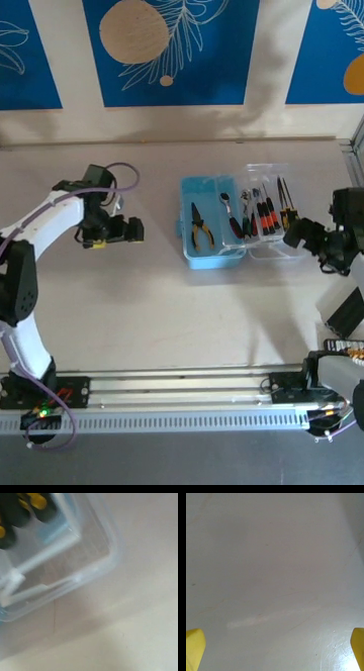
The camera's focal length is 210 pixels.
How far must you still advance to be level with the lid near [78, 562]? 173 mm ahead.
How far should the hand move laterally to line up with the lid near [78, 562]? For the lid near [78, 562]: 5 mm right.
